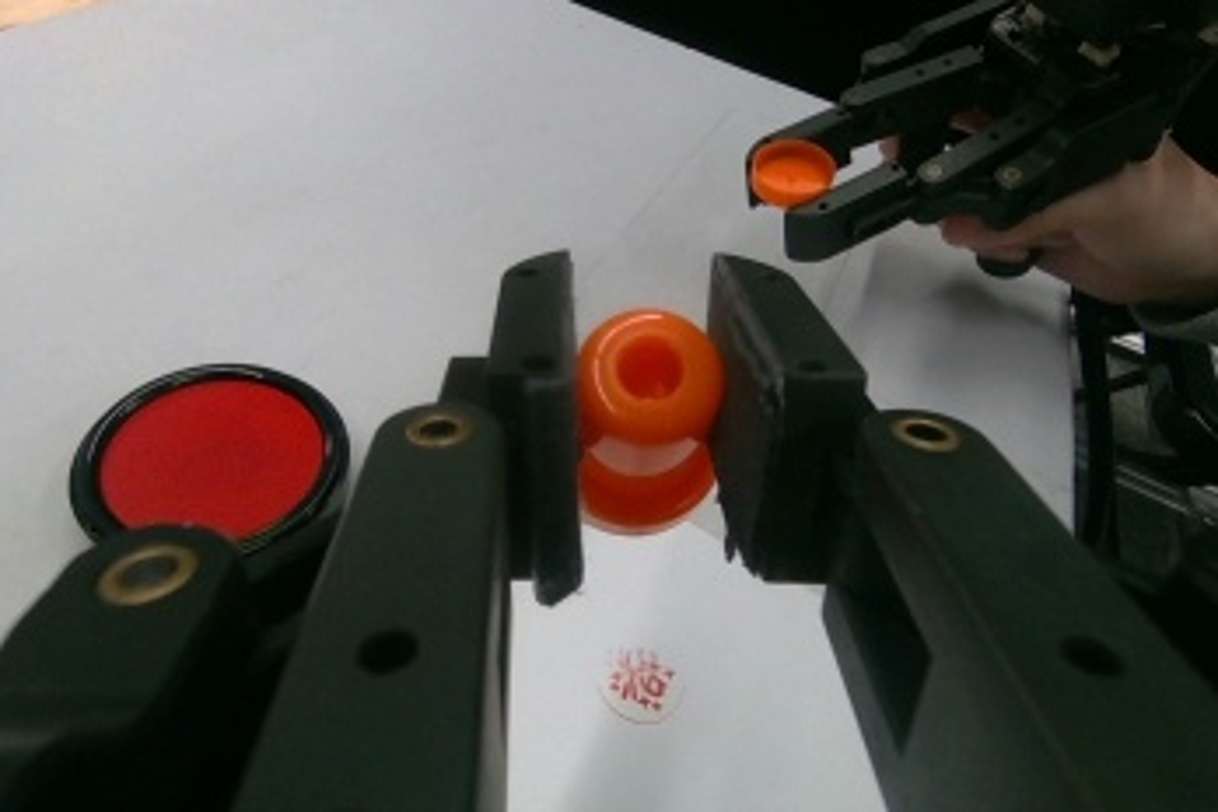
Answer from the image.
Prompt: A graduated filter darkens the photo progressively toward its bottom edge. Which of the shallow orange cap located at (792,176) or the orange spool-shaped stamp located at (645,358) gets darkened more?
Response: The orange spool-shaped stamp.

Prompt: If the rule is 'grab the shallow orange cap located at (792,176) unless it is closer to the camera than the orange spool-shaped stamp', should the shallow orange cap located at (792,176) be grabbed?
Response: Yes.

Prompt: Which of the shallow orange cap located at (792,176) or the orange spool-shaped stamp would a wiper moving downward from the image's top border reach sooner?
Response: The shallow orange cap.

